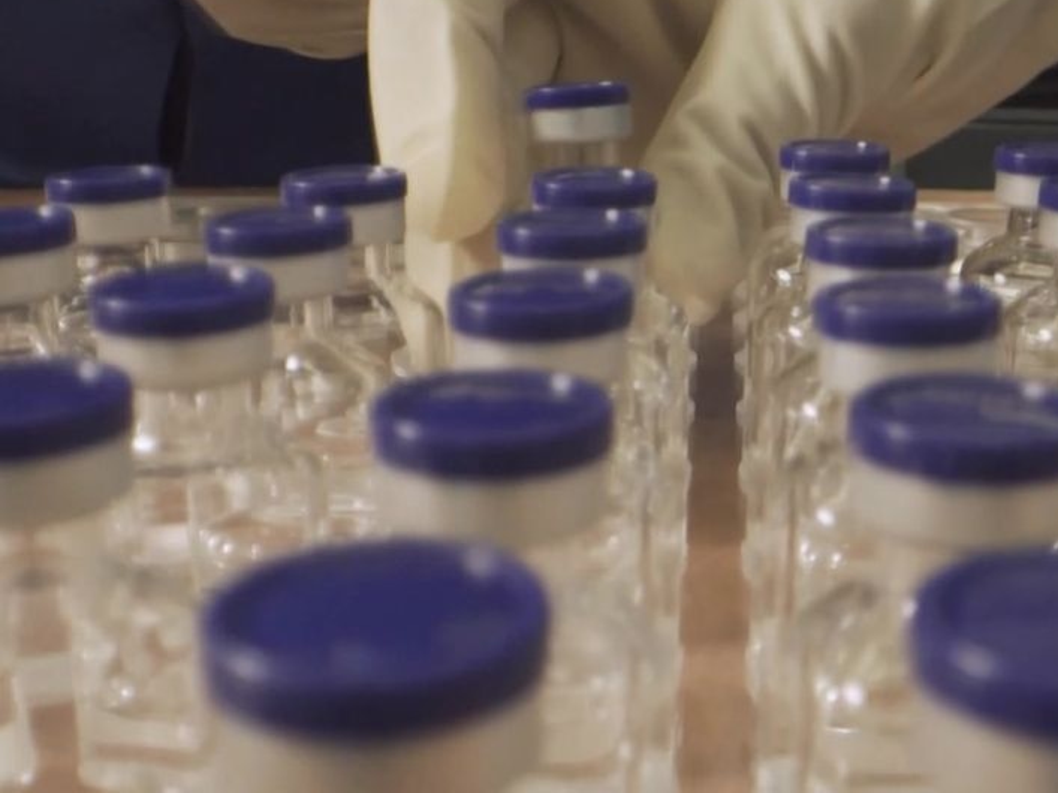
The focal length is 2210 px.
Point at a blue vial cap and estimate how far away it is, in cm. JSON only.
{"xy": [376, 639], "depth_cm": 13.3}
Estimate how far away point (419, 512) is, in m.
0.153
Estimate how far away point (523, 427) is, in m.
0.154
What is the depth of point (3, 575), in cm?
18.5
